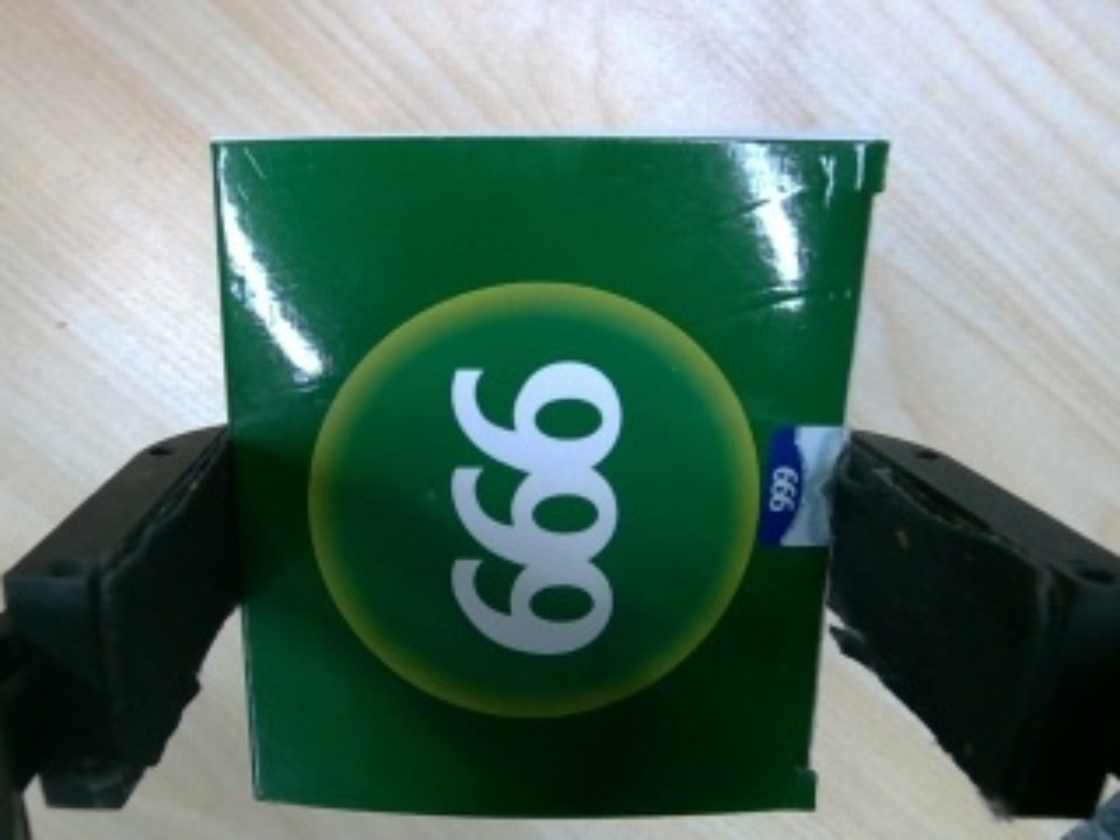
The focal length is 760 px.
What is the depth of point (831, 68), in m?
0.152
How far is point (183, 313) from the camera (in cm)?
16.4
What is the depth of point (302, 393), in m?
0.088
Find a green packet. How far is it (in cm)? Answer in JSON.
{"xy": [540, 316], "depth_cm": 8.5}
